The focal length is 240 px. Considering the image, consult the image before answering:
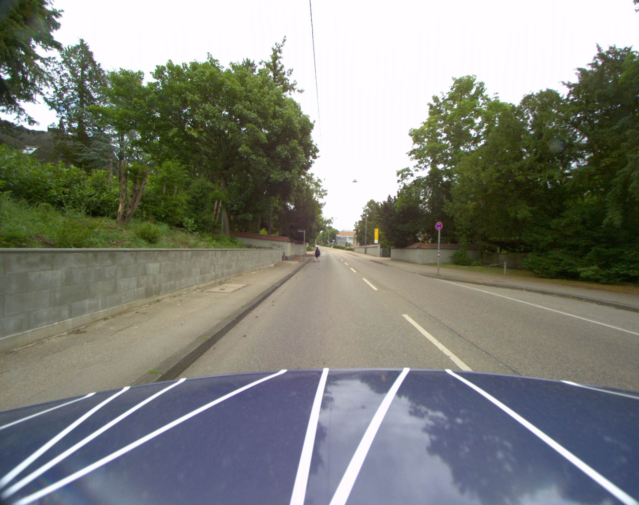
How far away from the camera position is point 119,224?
789cm

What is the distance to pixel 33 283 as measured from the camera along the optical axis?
10.8ft

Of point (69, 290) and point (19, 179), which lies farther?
point (19, 179)

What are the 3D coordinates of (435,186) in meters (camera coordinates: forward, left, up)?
(22.04, -10.92, 6.16)

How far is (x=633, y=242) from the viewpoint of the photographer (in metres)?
10.1

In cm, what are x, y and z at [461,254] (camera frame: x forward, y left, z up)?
(2079, -1266, -18)

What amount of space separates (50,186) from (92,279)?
517 centimetres

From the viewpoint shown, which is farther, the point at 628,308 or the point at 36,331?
the point at 628,308

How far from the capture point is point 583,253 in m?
11.3

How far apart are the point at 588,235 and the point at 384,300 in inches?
436

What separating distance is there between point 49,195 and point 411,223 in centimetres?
2288

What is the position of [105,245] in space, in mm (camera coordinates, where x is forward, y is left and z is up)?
(6583, 5728, 203)

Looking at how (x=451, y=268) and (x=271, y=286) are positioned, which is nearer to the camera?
(x=271, y=286)

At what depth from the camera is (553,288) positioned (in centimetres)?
972

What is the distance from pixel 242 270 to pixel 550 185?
52.2 feet

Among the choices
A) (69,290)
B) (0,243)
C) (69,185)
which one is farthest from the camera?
(69,185)

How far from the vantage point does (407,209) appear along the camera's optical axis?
923 inches

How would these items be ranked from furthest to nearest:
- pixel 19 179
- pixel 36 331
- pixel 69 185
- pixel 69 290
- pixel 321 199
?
pixel 321 199, pixel 69 185, pixel 19 179, pixel 69 290, pixel 36 331

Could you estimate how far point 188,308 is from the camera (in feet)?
18.7

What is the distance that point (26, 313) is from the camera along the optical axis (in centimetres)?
324

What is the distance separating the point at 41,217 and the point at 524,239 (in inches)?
756

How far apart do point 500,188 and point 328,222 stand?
1016 inches

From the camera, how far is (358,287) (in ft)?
30.7
